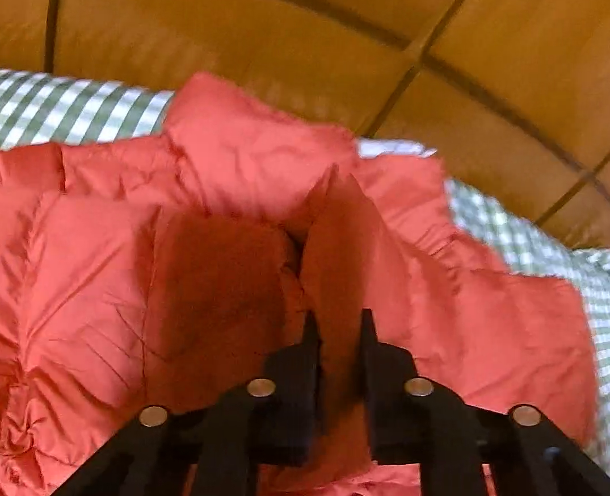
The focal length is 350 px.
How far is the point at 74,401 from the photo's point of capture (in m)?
0.121

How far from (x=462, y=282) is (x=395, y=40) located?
0.261 meters

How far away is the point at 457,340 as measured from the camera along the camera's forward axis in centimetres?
17.9

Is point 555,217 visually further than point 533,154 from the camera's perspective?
Yes

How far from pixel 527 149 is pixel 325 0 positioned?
0.348m

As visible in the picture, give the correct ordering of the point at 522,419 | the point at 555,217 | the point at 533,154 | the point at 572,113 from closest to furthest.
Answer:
1. the point at 522,419
2. the point at 572,113
3. the point at 533,154
4. the point at 555,217

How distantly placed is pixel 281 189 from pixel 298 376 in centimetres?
15.6

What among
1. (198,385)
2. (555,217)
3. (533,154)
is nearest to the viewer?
(198,385)

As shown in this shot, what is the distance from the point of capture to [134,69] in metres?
0.320

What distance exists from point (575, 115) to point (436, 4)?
0.892 ft

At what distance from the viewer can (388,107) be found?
374 mm

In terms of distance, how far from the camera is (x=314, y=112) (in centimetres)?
38.1

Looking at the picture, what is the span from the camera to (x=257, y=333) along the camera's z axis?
6.23 inches

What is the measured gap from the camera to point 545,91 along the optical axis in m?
0.334

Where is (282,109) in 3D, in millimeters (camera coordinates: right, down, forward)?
(-28, -158, 377)

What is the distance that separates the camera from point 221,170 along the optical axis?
213 mm

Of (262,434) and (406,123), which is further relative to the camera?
(406,123)

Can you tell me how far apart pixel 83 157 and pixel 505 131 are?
1.547 ft

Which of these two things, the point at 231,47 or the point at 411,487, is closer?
the point at 411,487

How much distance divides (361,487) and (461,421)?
10.8 centimetres

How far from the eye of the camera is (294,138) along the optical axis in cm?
22.9

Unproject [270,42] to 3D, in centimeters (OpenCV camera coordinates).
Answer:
(-3.9, -20.9, 31.1)

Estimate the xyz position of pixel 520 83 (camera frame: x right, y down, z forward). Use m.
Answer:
(0.260, -0.203, 0.332)
